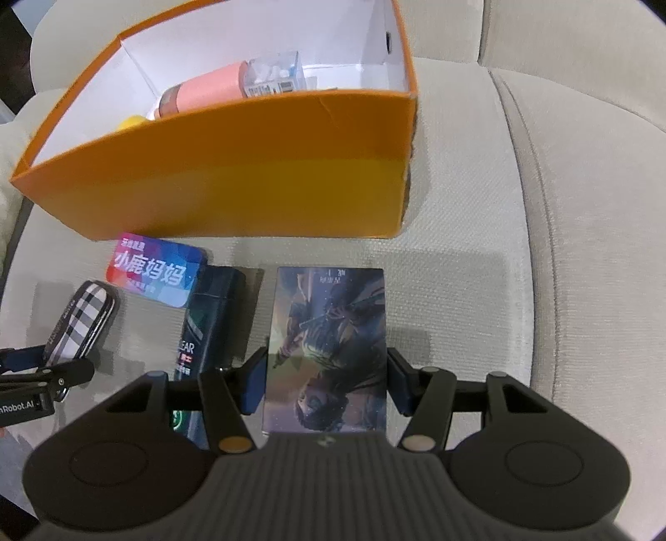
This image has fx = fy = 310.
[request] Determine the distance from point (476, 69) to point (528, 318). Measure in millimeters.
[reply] 291 millimeters
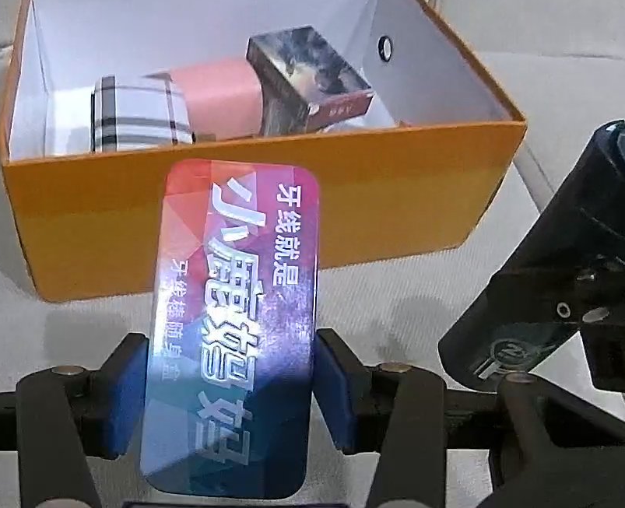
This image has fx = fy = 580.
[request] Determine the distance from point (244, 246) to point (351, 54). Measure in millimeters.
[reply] 376 millimeters
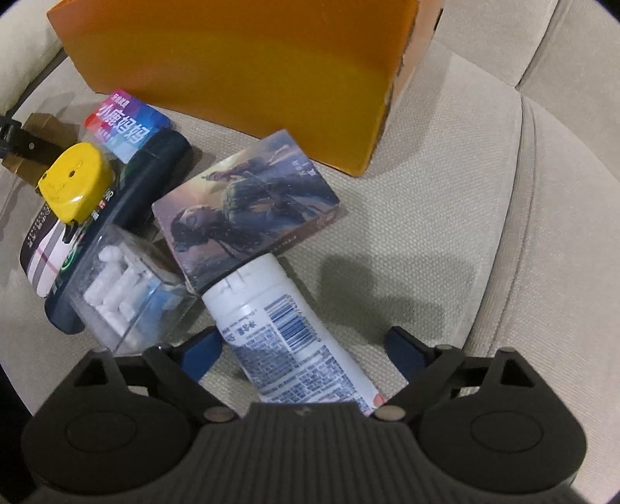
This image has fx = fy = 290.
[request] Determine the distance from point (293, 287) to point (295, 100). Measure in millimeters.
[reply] 98 millimeters
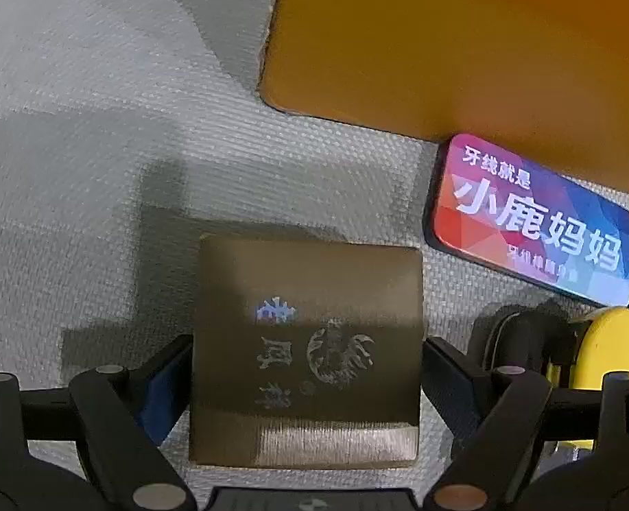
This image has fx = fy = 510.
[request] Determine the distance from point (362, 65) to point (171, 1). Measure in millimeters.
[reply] 103 millimeters
